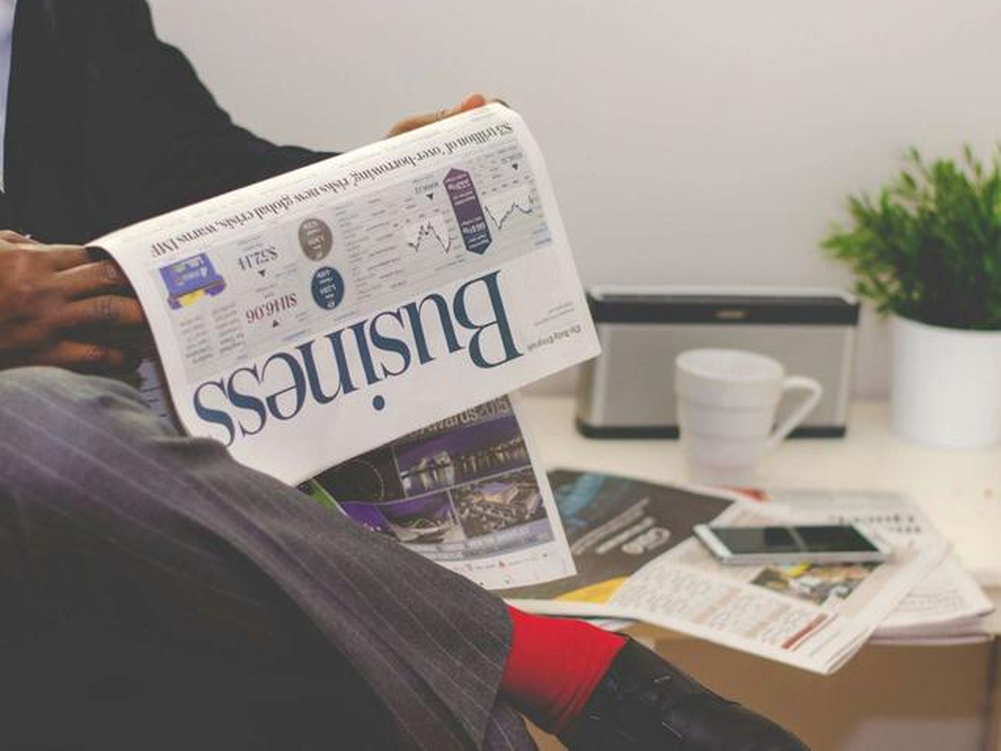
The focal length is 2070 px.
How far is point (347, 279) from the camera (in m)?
1.439
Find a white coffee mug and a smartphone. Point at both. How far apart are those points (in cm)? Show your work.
White coffee mug: at (735, 411), depth ≈ 175.9 cm
Smartphone: at (793, 544), depth ≈ 165.0 cm
Difference in the image plane ≈ 10.6 cm
Depth difference = 175.9 - 165.0 = 10.9 cm
Total distance = sqrt(difference in the image plane^2 + depth difference^2) = sqrt(10.6^2 + 10.9^2) = 15.2 cm
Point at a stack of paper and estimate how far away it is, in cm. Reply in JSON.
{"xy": [752, 598], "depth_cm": 157.9}
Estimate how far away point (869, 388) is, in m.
2.052
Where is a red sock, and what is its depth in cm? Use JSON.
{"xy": [554, 667], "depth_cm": 141.7}
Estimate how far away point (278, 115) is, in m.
1.875
